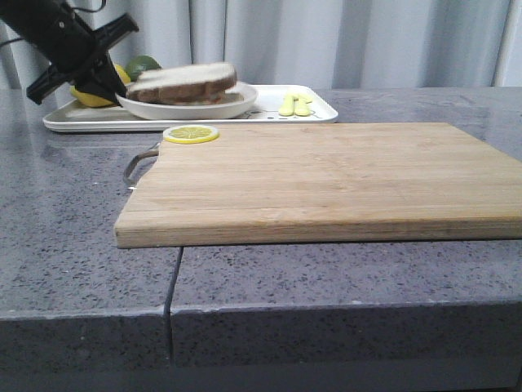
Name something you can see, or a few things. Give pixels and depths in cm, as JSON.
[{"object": "yellow plastic fork", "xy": [285, 109], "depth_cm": 56.3}]
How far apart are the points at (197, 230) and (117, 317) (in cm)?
7.1
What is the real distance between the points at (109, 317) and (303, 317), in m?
0.099
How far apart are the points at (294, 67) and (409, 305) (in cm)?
69.4
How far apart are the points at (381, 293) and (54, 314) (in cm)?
16.9
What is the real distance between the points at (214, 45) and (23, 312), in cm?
65.6
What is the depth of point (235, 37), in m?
0.763
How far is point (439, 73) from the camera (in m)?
0.888
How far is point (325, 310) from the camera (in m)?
0.209
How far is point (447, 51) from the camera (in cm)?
86.5
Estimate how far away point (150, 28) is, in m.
0.763
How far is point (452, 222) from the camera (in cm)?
25.9
